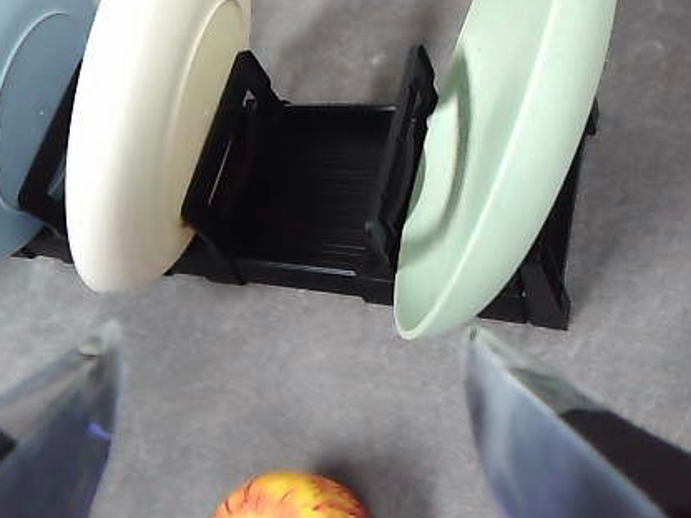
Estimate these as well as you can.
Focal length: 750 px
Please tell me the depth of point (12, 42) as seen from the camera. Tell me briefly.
14.2 in or so.
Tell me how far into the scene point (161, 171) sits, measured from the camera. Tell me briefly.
Its depth is about 12.4 in.
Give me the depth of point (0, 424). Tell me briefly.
That's 3.6 in.
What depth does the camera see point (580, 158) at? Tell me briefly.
14.8 in or so.
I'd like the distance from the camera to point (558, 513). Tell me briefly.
Roughly 4.0 in from the viewpoint.
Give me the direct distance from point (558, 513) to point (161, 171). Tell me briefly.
Around 9.8 in.
